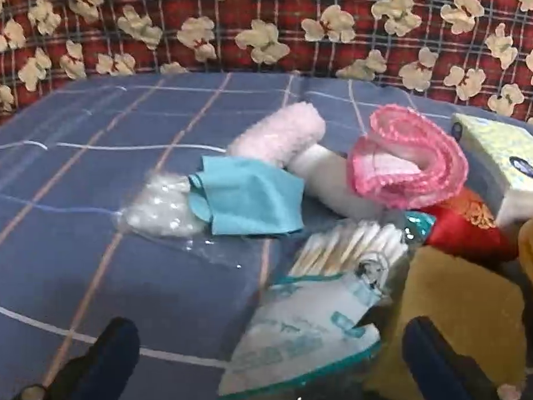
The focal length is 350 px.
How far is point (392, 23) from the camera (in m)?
0.423
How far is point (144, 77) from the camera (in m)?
0.472
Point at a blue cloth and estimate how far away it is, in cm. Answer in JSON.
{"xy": [240, 196], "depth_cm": 19.1}
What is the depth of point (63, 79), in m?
0.511
